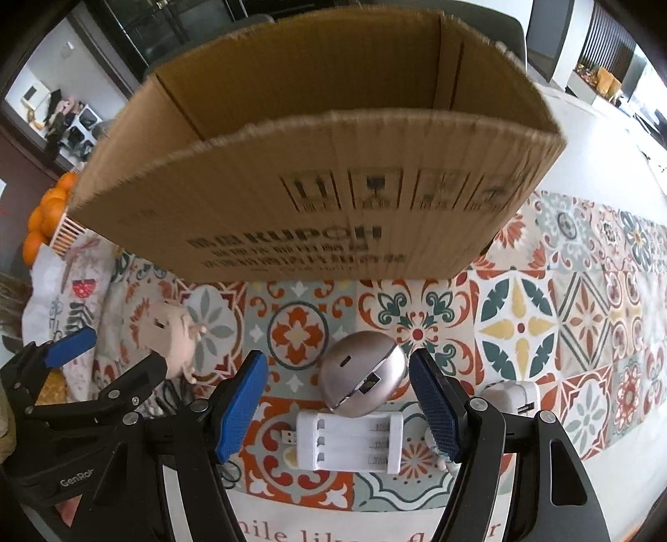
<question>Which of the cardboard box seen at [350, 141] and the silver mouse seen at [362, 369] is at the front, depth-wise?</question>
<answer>Should be the cardboard box.</answer>
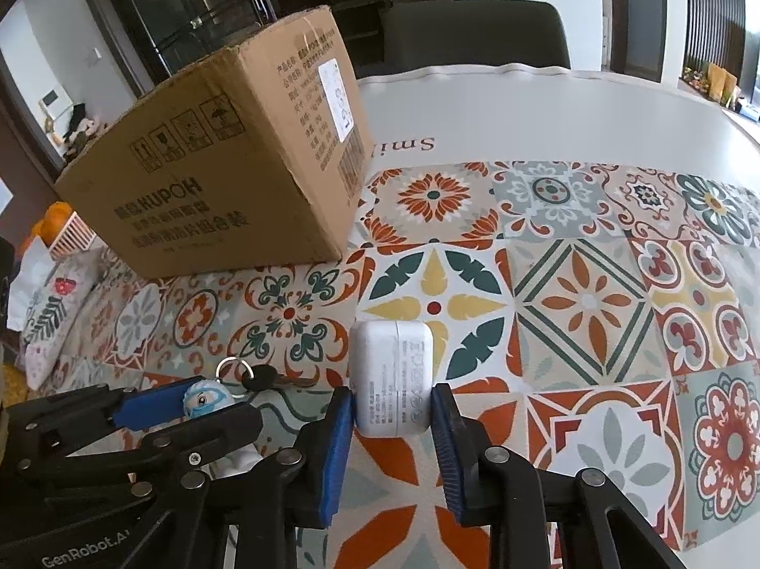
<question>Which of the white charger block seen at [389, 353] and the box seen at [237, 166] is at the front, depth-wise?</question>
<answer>Should be the white charger block.</answer>
